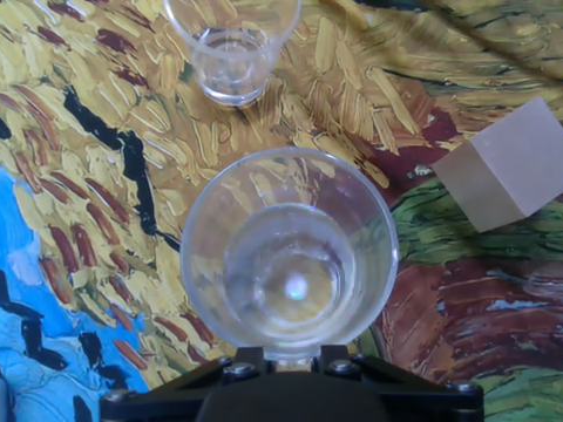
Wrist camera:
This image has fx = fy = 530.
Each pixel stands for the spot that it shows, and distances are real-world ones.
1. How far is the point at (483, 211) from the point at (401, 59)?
Approximately 129 mm.
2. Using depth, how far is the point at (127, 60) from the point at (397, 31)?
Best guess: 196 mm.
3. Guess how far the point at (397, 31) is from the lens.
The point at (397, 31) sits about 392 mm away.
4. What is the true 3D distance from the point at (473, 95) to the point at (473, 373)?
Around 198 mm.
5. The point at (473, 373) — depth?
It's roughly 347 mm from the lens.
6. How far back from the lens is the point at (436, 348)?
Looks like 348 mm.
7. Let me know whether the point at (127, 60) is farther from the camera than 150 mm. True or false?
true
